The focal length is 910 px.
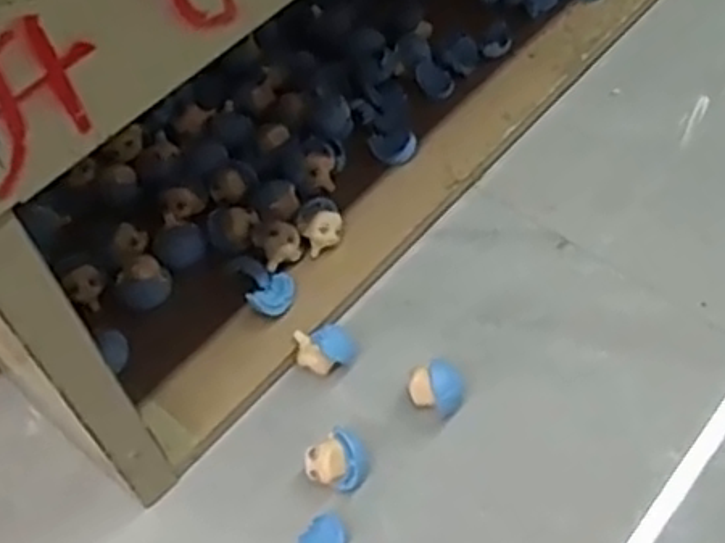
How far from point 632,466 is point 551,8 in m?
0.312

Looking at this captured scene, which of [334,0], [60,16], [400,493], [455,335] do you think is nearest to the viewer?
[60,16]

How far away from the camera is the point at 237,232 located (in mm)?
498

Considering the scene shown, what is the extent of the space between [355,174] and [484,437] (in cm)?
17.2

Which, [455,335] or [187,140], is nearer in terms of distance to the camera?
[455,335]

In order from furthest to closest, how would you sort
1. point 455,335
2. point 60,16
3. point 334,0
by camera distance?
point 334,0 > point 455,335 > point 60,16

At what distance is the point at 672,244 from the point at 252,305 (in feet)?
0.763

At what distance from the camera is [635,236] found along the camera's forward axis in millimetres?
505

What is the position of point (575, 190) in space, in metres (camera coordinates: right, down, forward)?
(0.125, -0.047, 0.527)

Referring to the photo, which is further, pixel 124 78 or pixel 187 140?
pixel 187 140

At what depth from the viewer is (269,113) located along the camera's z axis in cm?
54.8

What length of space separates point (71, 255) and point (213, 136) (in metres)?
0.106

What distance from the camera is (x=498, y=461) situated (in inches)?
17.35

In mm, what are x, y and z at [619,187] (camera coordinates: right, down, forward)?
(151, -49, 525)

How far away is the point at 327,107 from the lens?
1.779ft

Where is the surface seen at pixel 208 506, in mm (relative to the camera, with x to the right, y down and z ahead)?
(-72, 110, 436)

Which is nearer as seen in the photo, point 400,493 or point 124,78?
point 124,78

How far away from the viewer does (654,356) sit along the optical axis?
464 millimetres

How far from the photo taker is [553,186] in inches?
20.85

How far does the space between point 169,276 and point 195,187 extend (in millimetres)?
57

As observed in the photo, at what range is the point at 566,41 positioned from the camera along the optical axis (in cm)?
57.6

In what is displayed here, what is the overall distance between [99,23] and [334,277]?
24.2 cm

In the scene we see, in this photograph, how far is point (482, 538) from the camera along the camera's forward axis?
1.380 ft
